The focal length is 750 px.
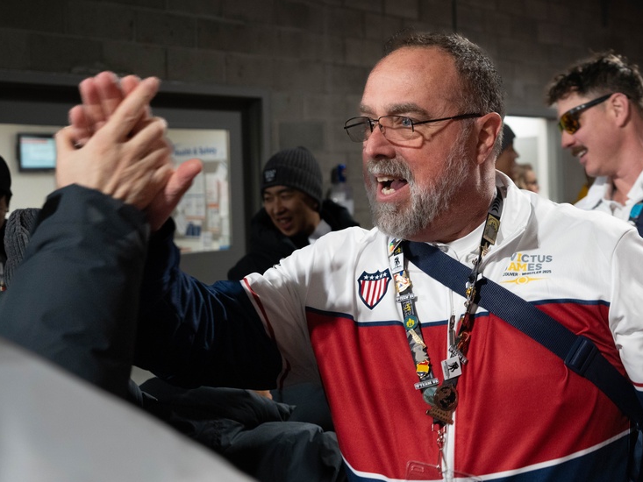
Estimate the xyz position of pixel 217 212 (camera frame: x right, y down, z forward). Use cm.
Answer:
(-79, -21, 572)

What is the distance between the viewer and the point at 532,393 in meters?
1.44

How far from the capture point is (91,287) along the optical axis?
2.64ft

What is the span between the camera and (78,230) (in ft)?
2.75

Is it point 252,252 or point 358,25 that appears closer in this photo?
point 252,252

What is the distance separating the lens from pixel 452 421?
4.75 ft

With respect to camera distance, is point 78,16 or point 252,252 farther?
point 78,16

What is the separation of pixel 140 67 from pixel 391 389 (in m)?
4.03

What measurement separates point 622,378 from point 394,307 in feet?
1.60

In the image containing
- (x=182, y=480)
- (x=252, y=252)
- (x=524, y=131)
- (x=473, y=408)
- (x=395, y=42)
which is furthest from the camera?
(x=524, y=131)

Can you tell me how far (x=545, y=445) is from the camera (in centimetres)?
144

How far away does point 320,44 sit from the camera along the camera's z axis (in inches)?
235

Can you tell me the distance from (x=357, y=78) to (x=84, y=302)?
18.4 ft

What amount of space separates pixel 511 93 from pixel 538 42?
680 millimetres

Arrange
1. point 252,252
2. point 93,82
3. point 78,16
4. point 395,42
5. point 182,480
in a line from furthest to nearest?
point 78,16
point 252,252
point 395,42
point 93,82
point 182,480

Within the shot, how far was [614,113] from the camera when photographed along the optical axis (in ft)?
9.02

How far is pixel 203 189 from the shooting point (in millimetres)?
5674

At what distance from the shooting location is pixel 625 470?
1.52m

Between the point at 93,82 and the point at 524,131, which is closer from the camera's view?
the point at 93,82

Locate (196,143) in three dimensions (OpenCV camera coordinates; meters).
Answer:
(-0.92, -0.72, 5.60)

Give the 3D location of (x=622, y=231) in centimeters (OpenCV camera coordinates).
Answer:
(63, -2, 156)

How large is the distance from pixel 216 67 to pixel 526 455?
14.6ft

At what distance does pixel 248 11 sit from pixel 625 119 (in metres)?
3.47
